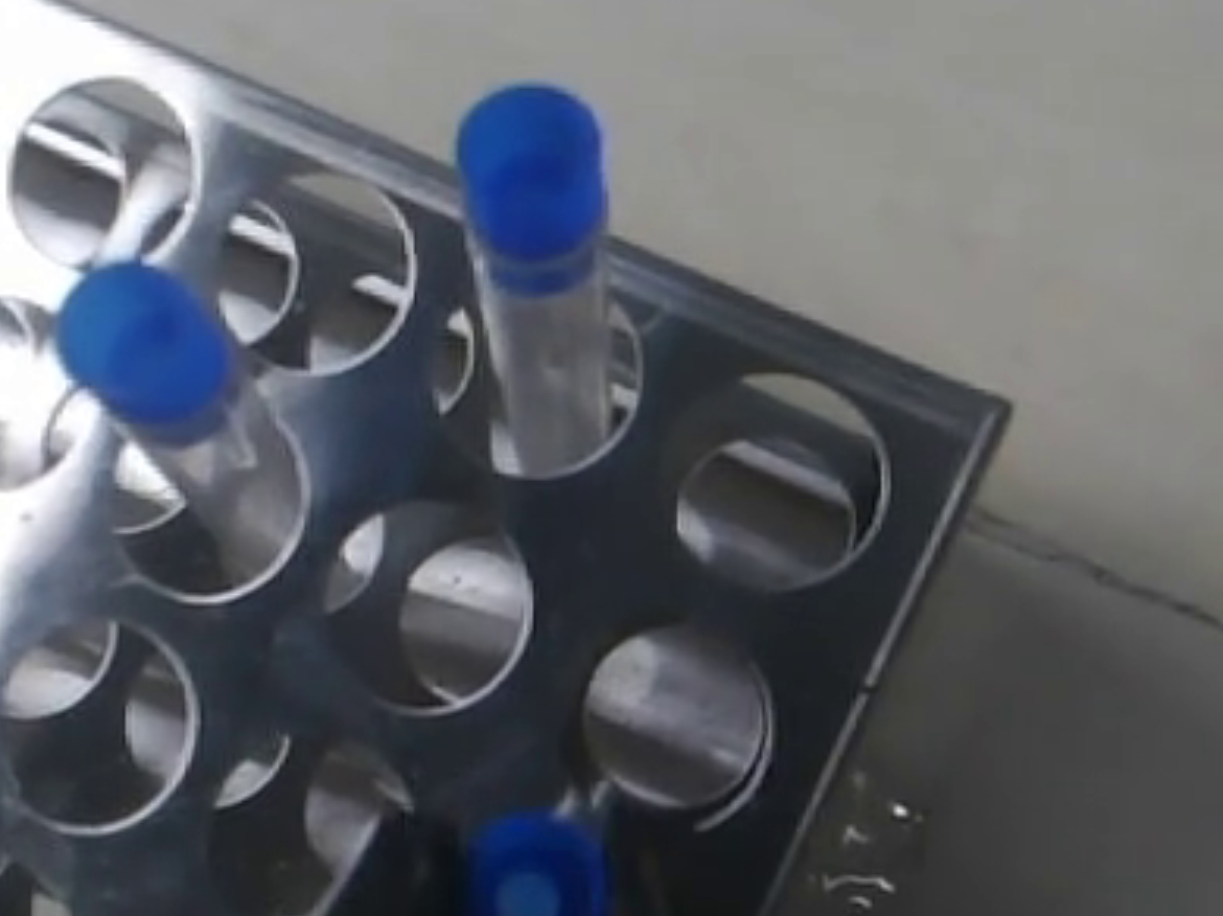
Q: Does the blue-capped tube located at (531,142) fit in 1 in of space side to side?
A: yes
